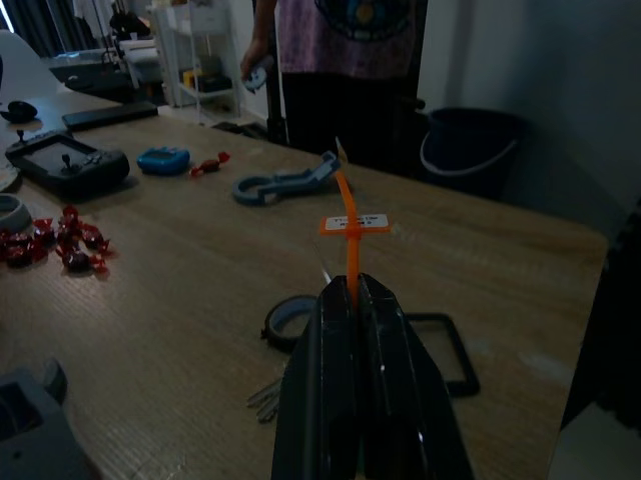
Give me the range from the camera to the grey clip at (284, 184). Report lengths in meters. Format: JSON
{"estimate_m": 0.513}
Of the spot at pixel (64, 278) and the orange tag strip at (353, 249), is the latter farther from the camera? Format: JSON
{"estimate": false}
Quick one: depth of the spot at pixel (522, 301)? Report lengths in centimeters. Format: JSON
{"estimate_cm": 34.3}
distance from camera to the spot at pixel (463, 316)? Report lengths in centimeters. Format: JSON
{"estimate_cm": 33.0}
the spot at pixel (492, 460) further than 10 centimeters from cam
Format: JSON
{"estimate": true}
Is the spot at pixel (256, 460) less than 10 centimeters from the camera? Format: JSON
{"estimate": false}
